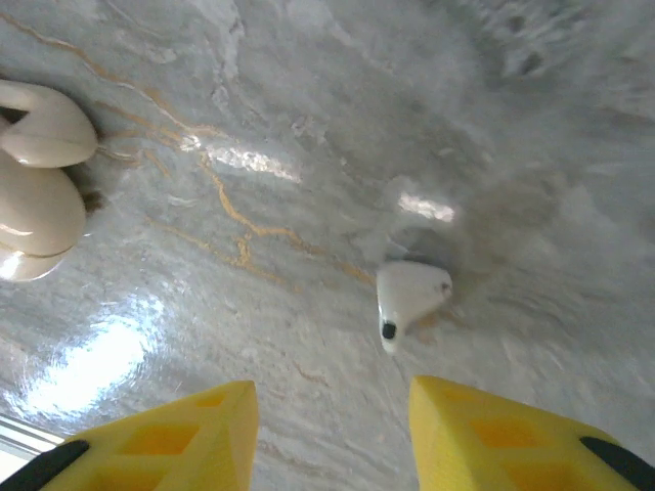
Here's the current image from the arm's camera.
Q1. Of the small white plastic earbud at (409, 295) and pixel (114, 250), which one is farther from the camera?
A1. pixel (114, 250)

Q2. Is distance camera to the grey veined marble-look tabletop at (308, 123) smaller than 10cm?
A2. yes

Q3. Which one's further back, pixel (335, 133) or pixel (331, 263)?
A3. pixel (331, 263)

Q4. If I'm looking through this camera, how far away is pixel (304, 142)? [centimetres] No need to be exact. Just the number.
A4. 8

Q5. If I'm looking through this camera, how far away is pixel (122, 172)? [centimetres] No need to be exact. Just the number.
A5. 10

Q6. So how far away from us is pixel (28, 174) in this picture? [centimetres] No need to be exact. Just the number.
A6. 9

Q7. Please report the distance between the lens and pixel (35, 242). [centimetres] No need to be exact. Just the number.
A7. 10

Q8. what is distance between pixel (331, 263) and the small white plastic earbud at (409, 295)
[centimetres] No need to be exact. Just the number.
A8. 2

